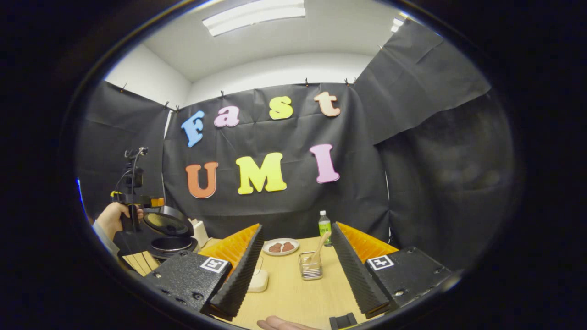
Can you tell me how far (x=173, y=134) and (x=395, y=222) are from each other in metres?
2.106

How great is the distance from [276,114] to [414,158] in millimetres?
1108

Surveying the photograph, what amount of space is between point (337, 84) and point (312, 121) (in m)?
0.592

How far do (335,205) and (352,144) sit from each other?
52.8 centimetres

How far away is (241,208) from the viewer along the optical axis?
3.216 ft

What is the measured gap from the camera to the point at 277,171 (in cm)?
106.4

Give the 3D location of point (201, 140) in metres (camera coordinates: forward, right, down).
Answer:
(1.082, -0.813, -0.275)

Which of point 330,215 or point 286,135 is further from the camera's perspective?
point 286,135

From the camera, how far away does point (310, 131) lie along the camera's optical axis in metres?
1.106

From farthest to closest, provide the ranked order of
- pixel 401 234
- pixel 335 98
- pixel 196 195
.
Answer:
pixel 335 98
pixel 196 195
pixel 401 234

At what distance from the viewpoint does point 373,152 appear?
1010mm

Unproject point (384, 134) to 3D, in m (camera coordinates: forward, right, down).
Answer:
(0.894, 0.649, -0.276)

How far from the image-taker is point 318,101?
1.156 m

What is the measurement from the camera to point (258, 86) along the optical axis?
1.359 m

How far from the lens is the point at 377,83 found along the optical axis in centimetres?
81.4

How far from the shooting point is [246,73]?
5.273 ft

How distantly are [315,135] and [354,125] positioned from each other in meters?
0.339

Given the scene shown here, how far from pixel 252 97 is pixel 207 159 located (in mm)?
758

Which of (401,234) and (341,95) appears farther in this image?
(341,95)

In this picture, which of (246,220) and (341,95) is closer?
(246,220)

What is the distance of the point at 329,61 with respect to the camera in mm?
1611

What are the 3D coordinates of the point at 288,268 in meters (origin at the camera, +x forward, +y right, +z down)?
(0.476, -0.024, 0.475)

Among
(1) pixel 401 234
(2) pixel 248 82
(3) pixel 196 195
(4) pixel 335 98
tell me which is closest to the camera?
(1) pixel 401 234
